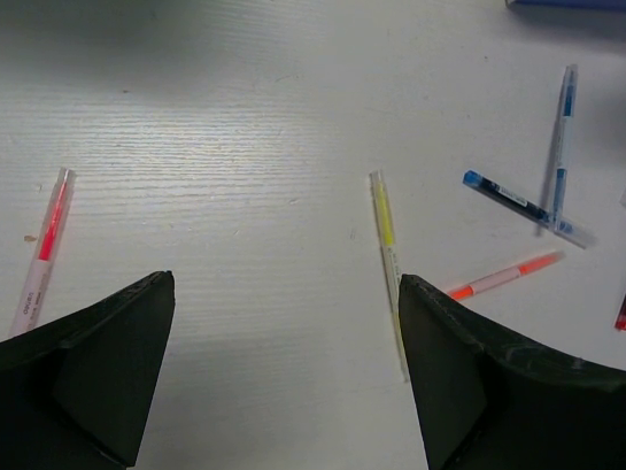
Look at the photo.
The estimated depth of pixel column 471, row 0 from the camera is 36.5 cm.
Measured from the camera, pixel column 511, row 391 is 7.0 cm away.
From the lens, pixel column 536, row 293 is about 37.8 cm away.
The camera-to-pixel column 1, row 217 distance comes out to 24.2 cm.
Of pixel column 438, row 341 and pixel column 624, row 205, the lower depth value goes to pixel column 438, row 341.
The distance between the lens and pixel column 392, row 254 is 32.5 cm.
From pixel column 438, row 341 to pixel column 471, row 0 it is 35.0 cm.
